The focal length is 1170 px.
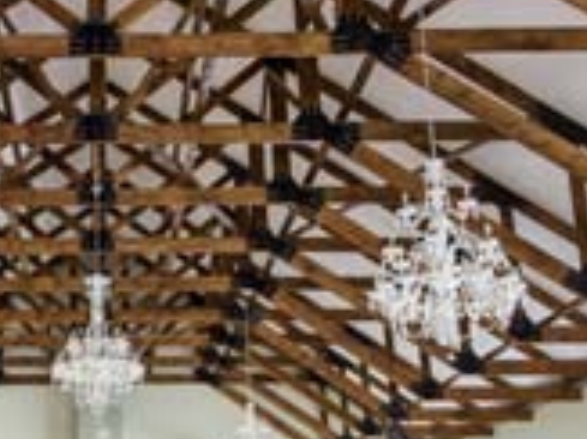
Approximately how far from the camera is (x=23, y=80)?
8.53 meters

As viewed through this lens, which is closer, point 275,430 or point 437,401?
point 437,401

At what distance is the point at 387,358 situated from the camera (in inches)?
463

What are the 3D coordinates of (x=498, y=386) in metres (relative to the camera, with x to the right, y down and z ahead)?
(1.98, 1.67, 12.11)

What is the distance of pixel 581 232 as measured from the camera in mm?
7547

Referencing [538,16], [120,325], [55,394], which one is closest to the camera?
[538,16]

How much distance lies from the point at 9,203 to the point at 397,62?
2.84m

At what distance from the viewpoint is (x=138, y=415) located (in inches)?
593

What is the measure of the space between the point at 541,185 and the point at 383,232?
78.8 inches

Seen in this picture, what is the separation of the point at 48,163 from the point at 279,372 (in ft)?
16.8

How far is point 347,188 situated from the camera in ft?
26.1

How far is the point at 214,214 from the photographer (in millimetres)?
11394

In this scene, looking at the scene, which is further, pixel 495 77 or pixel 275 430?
pixel 275 430

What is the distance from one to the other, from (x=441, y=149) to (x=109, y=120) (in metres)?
2.54

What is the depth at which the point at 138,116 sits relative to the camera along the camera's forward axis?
954cm

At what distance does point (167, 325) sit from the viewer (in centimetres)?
1208

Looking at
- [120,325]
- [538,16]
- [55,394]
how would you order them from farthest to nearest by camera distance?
[55,394]
[120,325]
[538,16]

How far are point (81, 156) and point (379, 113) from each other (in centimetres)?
349

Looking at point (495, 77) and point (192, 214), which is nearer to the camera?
point (495, 77)

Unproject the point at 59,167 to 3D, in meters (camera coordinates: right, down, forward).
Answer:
(-2.04, -0.45, 9.92)

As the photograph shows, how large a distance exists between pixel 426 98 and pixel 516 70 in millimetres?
742

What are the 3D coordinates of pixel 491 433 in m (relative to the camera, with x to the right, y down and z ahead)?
(2.23, 2.49, 14.10)

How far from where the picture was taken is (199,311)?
1148 cm
